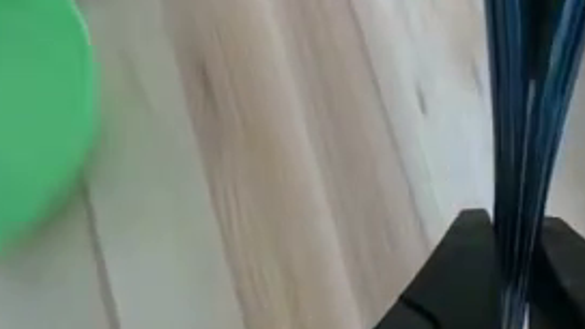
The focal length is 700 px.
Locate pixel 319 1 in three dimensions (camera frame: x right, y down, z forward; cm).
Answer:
(1.2, -7.1, 30.5)

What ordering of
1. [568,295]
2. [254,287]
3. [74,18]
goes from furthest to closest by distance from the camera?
1. [254,287]
2. [74,18]
3. [568,295]

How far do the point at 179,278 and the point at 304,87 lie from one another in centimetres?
9.0

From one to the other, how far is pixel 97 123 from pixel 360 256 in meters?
0.117

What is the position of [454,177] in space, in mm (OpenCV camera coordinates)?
(69, 6, 290)

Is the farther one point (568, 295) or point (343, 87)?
point (343, 87)

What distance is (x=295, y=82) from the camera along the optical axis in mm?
300

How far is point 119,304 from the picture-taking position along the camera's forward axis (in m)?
0.290

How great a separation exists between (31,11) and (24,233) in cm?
8.5

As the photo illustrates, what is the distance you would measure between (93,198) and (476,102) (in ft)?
0.523

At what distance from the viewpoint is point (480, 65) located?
0.974 ft

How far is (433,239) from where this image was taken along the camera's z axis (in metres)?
0.287

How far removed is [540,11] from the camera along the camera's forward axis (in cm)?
7.5

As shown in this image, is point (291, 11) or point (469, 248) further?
point (291, 11)

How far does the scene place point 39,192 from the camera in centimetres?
28.6

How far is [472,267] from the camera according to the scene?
0.081 metres

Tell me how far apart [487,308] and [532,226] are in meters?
0.024

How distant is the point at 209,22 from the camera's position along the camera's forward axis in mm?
306

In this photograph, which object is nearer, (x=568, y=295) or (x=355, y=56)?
(x=568, y=295)

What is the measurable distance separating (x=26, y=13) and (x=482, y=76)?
0.608 feet

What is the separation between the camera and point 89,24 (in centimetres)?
30.8

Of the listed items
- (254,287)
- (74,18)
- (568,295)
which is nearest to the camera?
(568,295)

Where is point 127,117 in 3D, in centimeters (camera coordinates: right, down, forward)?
(-6.4, -2.0, 30.1)
